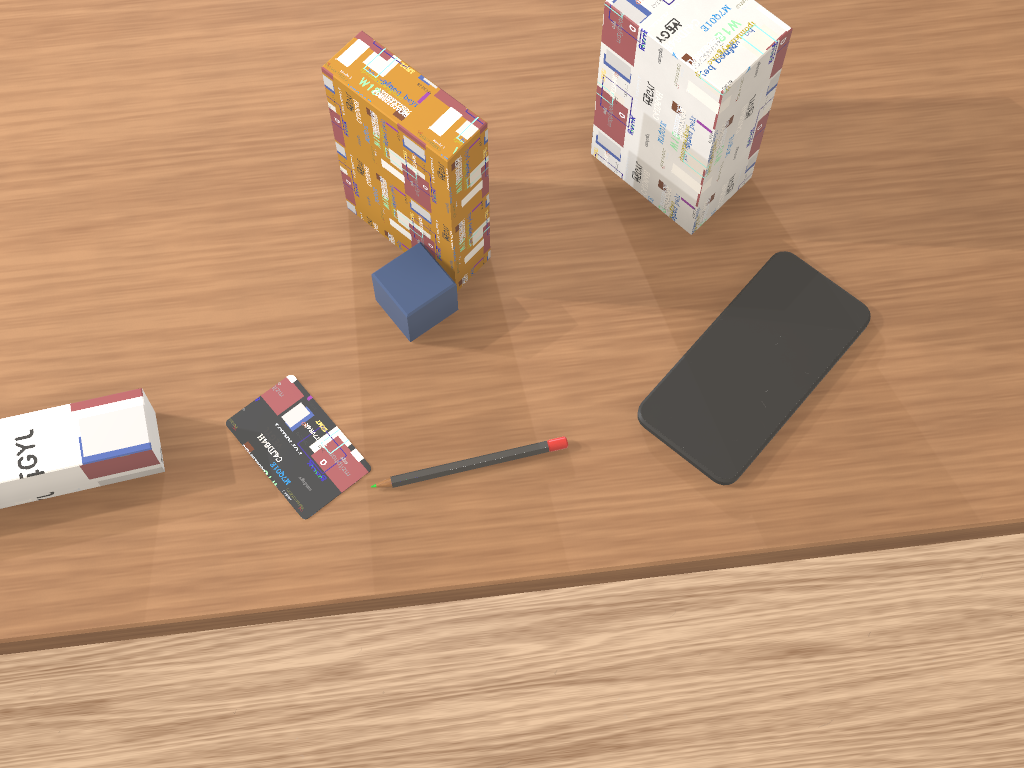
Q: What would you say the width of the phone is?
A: About 7.7 centimeters across.
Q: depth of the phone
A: Its depth is about 98.7 centimeters.
